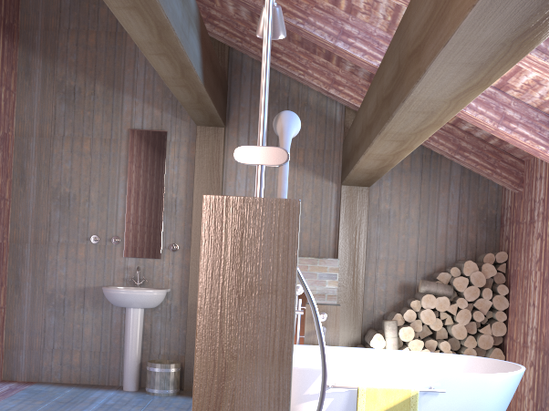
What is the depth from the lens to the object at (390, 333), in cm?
713.0
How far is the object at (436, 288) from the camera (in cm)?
719.5
